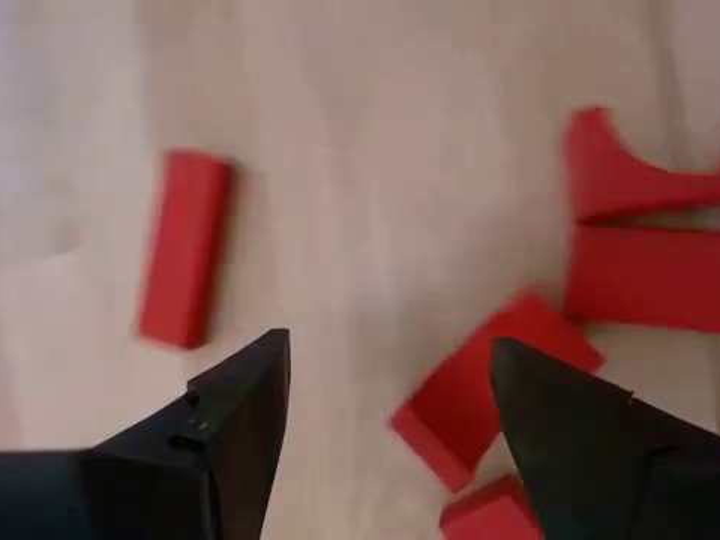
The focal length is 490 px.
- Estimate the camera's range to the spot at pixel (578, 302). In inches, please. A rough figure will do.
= 6
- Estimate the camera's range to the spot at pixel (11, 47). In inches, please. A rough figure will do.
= 9
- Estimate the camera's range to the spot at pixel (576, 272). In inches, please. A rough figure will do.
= 6
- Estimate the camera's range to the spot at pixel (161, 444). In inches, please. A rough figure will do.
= 2
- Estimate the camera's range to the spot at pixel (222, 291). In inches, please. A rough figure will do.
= 8
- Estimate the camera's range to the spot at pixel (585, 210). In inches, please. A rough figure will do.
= 6
